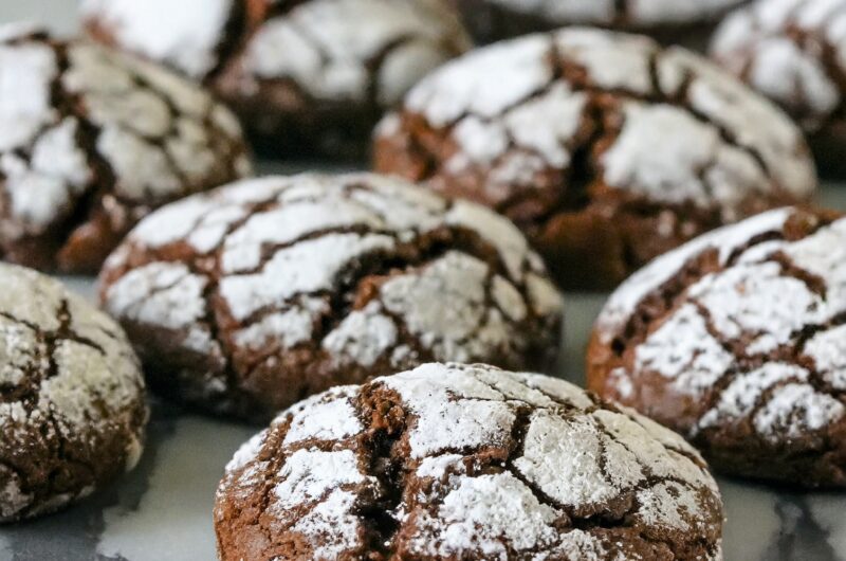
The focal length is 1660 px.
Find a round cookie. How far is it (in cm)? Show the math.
Pixel: (464, 474)
Opposite edges: (227, 474), (714, 483)
Span in pixels = √((714 − 227)² + (483 − 474)²) = 487 px
Actual span ≈ 5.2 cm
Distance from the camera = focal length × actual span ÷ span in pixels = 1660 × 5.2 ÷ 487 = 17.7 cm
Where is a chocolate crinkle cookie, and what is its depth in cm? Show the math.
Pixel: (324, 289)
Opposite edges: (102, 295), (549, 279)
Span in pixels = √((549 − 102)² + (295 − 279)²) = 447 px
Actual span ≈ 5.9 cm
Distance from the camera = focal length × actual span ÷ span in pixels = 1660 × 5.9 ÷ 447 = 21.9 cm
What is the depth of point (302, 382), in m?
0.214
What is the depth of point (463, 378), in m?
0.185
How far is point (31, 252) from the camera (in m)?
0.248
